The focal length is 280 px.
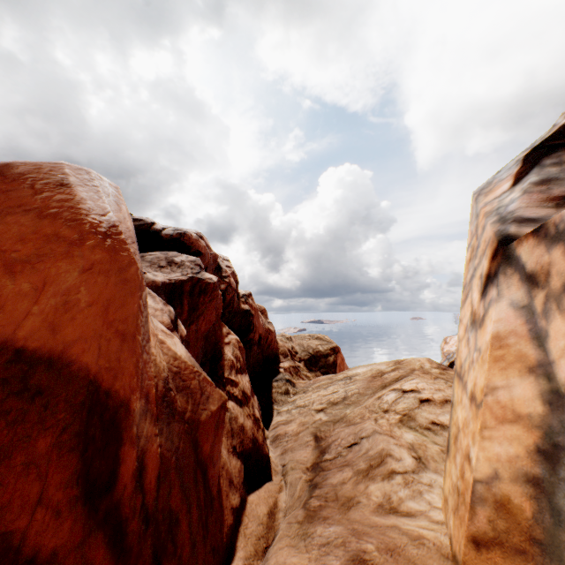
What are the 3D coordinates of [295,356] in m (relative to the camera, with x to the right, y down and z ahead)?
(1.24, 7.16, 27.44)

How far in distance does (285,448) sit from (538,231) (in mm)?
12175

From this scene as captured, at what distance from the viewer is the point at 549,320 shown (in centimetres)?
373

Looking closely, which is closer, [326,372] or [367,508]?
[367,508]

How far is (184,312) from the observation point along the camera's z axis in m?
9.59

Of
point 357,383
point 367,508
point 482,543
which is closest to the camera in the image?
point 482,543

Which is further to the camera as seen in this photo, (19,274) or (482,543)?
(482,543)

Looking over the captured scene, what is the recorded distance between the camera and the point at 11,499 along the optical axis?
1163mm

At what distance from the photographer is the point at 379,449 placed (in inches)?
329

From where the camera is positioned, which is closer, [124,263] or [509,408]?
[124,263]

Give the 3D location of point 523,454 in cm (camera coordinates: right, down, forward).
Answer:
(301, 215, 354)

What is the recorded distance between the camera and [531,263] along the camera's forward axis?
4254 mm

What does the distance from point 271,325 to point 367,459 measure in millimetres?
19644

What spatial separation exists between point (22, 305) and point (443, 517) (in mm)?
7988

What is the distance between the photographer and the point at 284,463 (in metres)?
11.2

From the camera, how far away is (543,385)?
11.9 feet

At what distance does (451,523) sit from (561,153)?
865cm

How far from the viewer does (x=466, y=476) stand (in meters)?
4.93

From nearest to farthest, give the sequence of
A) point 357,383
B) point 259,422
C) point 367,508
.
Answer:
point 367,508, point 259,422, point 357,383

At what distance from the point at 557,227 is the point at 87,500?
542cm

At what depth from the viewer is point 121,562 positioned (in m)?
1.37

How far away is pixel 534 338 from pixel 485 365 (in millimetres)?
1184

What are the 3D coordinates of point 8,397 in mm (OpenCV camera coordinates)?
(-1261, 530, 1300)
